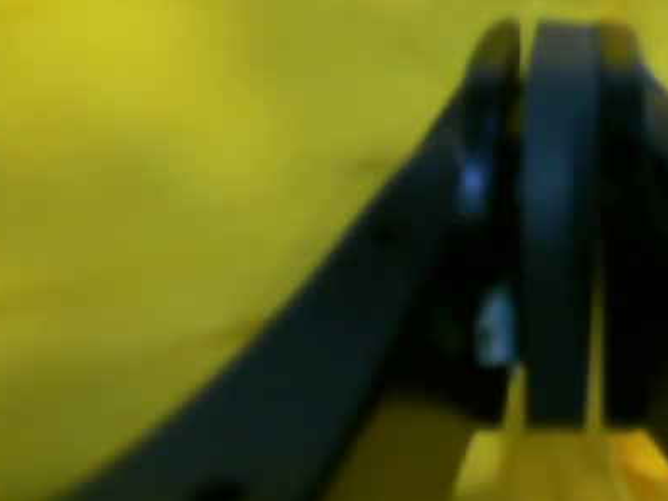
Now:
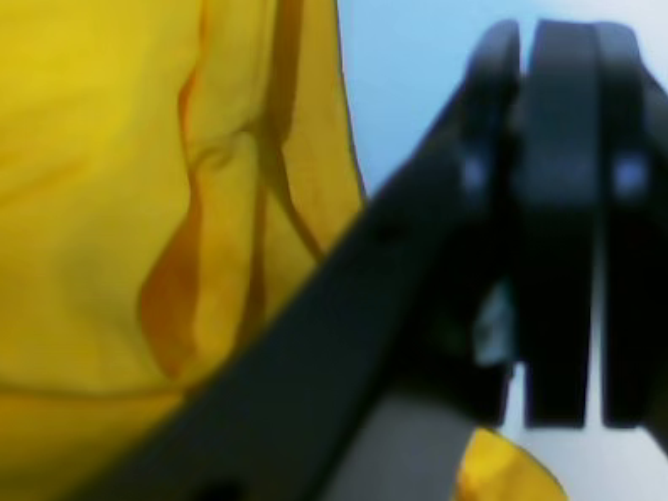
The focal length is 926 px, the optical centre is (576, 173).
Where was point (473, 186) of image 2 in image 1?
on the gripper
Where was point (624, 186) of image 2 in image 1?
on the gripper
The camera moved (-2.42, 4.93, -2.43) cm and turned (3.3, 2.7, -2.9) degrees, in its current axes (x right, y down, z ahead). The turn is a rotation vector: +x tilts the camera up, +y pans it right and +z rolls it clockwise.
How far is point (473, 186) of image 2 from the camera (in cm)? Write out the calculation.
In image 1: it moves with the camera, so can't triangulate
Depth by eye ~ 9.2 cm
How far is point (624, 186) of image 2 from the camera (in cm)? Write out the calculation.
In image 1: it moves with the camera, so can't triangulate
Depth by eye ~ 9.2 cm
